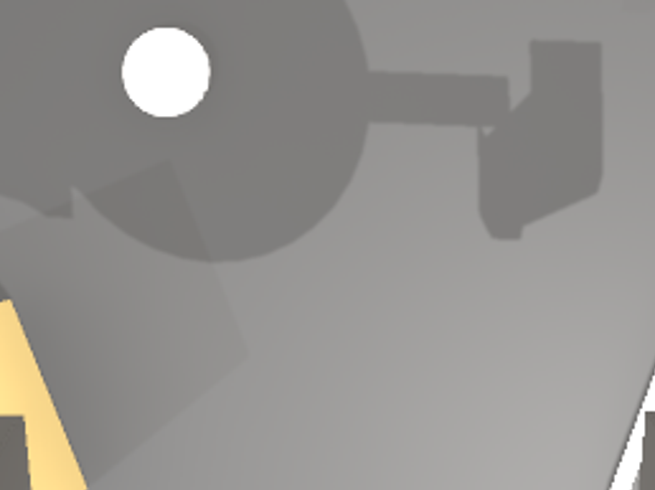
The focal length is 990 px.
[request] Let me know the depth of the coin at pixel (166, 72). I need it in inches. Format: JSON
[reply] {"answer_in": 9.5}
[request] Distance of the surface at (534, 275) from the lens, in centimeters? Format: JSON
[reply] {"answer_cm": 23.6}
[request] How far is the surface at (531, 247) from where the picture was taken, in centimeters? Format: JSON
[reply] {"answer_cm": 23.5}
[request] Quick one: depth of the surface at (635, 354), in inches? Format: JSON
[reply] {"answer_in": 9.2}
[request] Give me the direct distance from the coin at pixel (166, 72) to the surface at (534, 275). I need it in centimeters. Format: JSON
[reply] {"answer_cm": 10.2}
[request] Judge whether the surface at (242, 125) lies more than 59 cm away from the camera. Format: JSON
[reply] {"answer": false}
